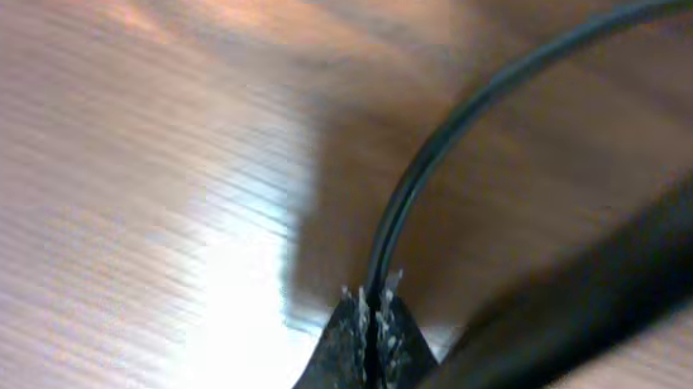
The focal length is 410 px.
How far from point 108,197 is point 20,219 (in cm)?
2.6

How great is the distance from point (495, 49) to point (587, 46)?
0.063 feet

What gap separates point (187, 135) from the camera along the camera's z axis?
100 mm

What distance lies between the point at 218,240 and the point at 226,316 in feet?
0.07

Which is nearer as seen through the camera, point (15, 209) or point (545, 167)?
point (545, 167)

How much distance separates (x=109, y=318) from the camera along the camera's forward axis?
0.369 feet

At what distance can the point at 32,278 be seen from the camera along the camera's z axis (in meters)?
0.11

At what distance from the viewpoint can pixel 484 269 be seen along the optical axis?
3.77 inches

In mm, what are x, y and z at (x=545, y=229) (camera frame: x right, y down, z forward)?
(46, 8, 92)

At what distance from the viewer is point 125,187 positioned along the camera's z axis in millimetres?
105

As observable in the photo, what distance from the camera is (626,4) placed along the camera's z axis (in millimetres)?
81

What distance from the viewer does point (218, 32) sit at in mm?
94

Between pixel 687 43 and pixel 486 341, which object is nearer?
pixel 687 43

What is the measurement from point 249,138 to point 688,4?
3.86 inches

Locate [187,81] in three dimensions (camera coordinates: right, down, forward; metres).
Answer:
(-0.037, -0.027, 0.097)

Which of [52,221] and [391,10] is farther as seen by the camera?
[52,221]

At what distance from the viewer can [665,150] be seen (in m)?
0.09

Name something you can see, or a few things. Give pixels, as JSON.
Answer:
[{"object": "black cable", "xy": [407, 188]}]
